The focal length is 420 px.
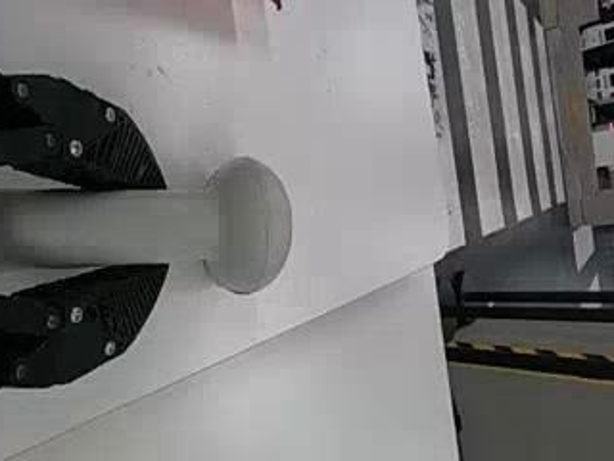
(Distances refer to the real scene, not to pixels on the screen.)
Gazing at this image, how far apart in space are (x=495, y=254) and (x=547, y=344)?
3.796 feet

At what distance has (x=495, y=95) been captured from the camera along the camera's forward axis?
345.2 cm

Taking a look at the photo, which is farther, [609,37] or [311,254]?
[609,37]

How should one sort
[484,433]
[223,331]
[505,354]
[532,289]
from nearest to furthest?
1. [223,331]
2. [505,354]
3. [484,433]
4. [532,289]

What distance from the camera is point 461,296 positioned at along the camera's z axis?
8.128ft

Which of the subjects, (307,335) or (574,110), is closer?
(307,335)

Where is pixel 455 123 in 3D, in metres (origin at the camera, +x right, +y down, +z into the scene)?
(0.957, -0.689, 2.712)

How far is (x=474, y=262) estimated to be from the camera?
2774 millimetres

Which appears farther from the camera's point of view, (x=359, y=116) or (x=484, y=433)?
(x=484, y=433)

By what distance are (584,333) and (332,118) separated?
7.398 feet

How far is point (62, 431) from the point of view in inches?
7.45

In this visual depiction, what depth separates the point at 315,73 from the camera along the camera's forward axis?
35.1 cm

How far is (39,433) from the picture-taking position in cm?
18.1

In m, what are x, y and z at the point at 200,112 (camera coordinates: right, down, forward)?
(-0.067, -0.074, 0.257)

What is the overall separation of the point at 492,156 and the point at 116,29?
134.97 inches

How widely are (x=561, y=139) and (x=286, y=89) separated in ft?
20.98

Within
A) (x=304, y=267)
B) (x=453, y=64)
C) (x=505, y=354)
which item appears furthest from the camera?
(x=453, y=64)

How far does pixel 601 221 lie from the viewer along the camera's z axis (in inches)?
218.70

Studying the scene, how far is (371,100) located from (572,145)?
6.53 m

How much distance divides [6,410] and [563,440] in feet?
7.70

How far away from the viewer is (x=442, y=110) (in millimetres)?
2564

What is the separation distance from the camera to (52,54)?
0.19 meters

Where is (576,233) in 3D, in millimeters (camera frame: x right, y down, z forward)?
(3765, 39, 5911)
